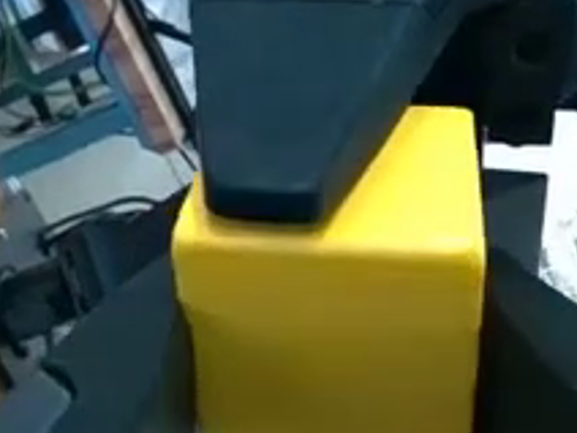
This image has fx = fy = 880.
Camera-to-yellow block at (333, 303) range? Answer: 88mm
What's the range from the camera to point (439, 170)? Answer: 98mm
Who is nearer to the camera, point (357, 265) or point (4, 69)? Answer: Point (357, 265)
